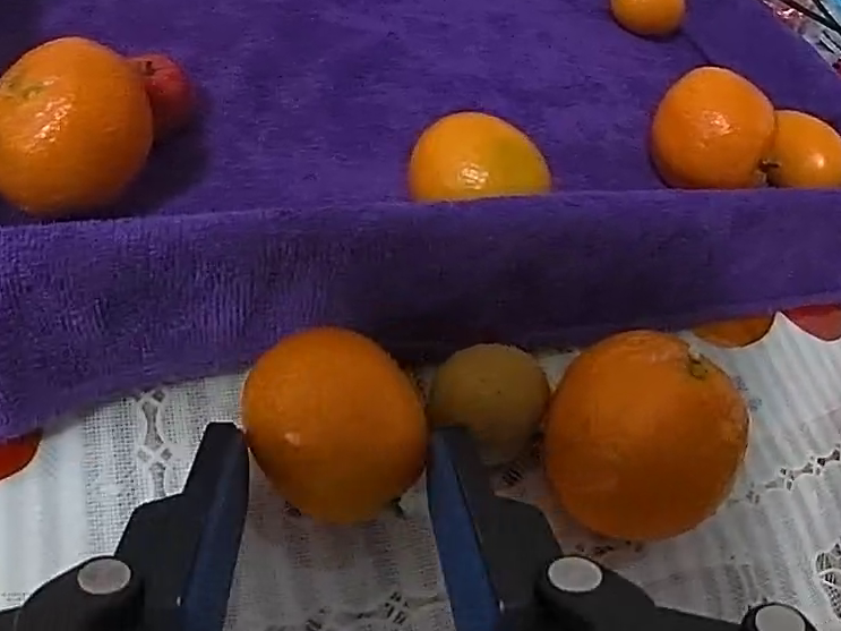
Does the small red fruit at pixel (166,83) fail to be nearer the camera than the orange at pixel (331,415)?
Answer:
Yes
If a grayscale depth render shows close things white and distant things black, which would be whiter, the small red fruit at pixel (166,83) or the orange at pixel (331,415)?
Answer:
The orange
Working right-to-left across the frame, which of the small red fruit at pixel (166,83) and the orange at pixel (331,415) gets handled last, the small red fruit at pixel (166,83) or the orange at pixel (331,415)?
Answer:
The small red fruit
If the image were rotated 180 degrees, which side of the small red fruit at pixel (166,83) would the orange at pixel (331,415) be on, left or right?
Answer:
Left
